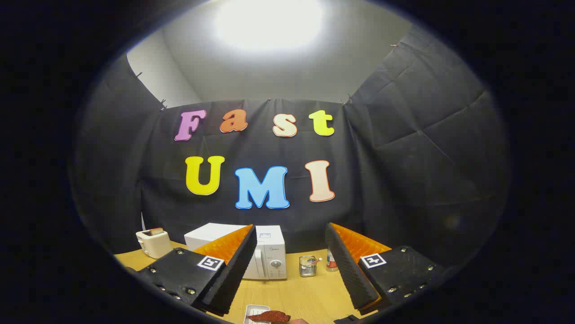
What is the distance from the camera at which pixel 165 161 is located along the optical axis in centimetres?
84.3

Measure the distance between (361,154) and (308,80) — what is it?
6.458ft

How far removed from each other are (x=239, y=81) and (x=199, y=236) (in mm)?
2627

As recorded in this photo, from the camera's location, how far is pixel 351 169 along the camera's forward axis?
0.941 m

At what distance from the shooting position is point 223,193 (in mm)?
895

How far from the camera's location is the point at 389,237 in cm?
55.6

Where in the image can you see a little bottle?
(331, 262)

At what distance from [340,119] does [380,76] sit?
566mm

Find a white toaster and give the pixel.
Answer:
[153, 242]

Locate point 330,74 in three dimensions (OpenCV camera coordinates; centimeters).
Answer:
(65.7, -176.8, 192.1)

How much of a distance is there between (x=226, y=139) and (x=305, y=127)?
61.3 centimetres

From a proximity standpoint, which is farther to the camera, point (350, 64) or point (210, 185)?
point (350, 64)

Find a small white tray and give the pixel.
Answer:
[255,311]

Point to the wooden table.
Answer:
(305, 294)

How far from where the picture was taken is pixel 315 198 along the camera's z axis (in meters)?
0.896

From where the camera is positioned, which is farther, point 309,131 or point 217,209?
point 309,131

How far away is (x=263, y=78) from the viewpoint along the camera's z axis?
78.88 inches

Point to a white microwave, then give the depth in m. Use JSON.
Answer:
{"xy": [269, 252], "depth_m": 0.443}

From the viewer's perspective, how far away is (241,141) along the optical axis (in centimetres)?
102.5

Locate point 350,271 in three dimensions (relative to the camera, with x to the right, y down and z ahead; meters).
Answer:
(0.040, 0.081, 0.069)

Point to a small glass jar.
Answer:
(307, 265)

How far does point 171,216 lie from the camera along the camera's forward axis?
741mm

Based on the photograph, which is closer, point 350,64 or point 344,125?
point 344,125
